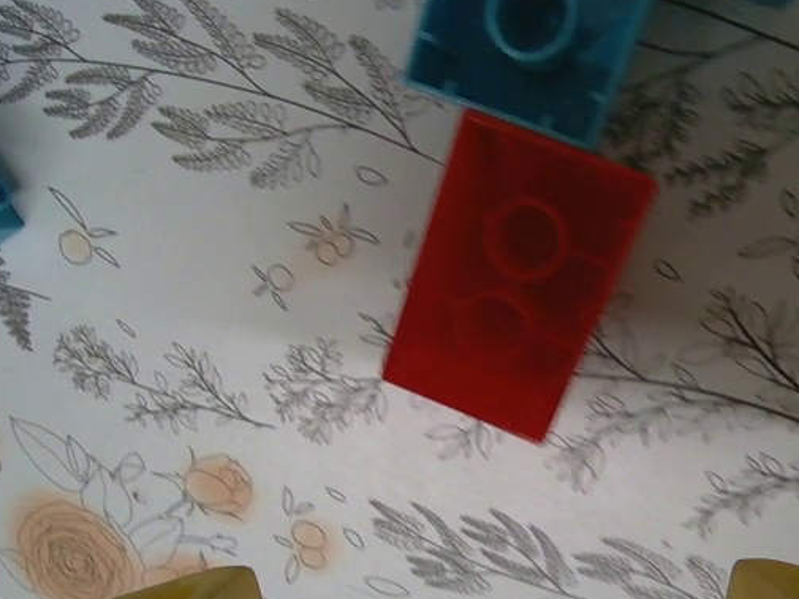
Down or up in the picture: which way must the red brick seen at <514, 278> go to end up at the blue brick seen at <530, 41>? Answer: up
Can you tell me whether moving the gripper 1 centimeter forward would leave its fingertips short of the red brick seen at <514, 278>? Answer: yes
Say the robot moves its gripper 6 centimeters forward in the direction it's pointing. Would the fingertips end up past where they'd be level with the blue brick seen at <530, 41>? Answer: yes
